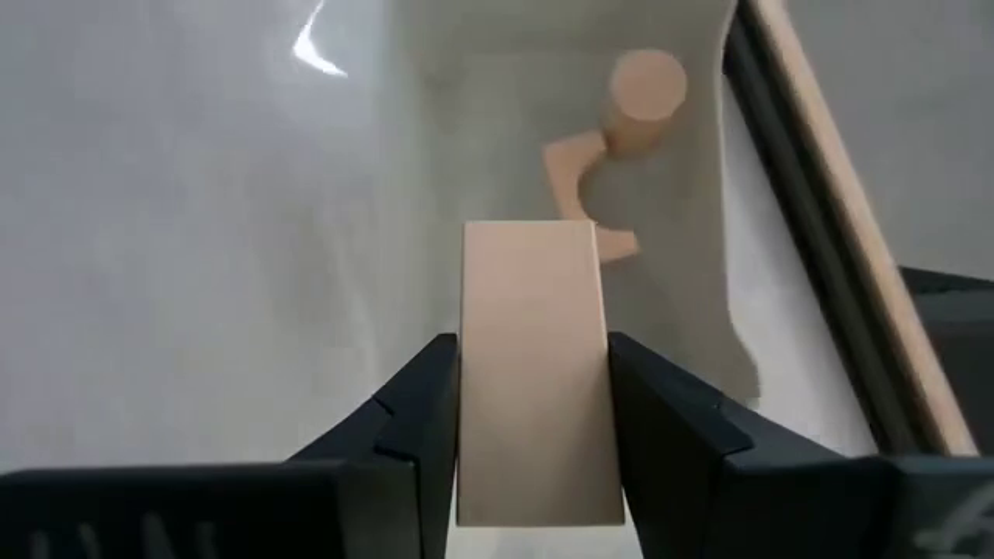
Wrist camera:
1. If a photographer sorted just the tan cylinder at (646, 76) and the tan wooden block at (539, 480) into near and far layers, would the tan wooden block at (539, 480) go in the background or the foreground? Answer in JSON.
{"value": "the foreground"}
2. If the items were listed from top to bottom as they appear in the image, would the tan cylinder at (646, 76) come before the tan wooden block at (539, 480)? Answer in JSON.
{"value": "yes"}
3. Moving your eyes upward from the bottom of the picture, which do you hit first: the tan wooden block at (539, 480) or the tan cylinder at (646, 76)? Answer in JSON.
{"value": "the tan wooden block"}
